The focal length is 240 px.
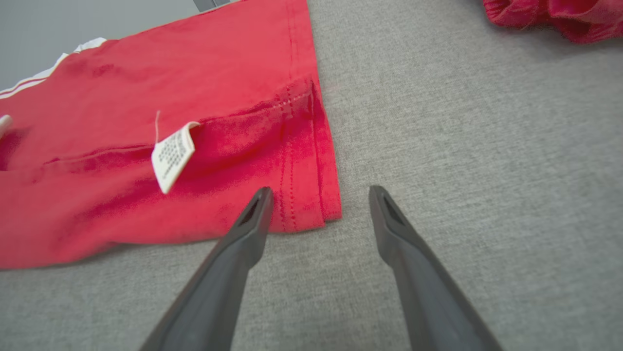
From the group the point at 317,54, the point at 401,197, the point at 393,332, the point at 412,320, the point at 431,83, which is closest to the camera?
the point at 412,320

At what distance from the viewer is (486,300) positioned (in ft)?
0.287

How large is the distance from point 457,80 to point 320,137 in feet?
0.281

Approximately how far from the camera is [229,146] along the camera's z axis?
120mm

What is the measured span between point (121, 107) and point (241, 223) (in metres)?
0.175

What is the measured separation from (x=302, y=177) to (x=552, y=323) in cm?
11.1

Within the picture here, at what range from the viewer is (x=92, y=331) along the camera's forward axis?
0.111 m

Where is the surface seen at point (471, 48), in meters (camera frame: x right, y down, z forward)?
(0.101, -0.078, 0.145)

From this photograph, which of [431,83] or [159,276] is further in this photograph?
[431,83]

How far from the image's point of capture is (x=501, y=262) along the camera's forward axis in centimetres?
9.2

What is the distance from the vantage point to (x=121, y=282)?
11.9 centimetres

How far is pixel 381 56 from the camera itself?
6.18 inches

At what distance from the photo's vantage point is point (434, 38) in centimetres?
15.6

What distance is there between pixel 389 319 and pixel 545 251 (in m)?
0.067

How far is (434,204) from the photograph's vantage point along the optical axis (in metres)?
0.106

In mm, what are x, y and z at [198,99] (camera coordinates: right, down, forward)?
(-78, -52, 169)

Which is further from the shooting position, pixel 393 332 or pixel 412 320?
pixel 393 332

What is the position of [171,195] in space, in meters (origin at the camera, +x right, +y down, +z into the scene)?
(-0.075, 0.012, 0.130)

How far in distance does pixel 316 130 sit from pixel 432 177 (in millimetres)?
62

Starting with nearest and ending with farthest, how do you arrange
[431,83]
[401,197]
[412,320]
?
[412,320] < [401,197] < [431,83]

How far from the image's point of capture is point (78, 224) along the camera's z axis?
0.432 ft

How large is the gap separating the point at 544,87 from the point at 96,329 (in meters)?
0.261

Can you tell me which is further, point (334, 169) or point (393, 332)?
point (334, 169)
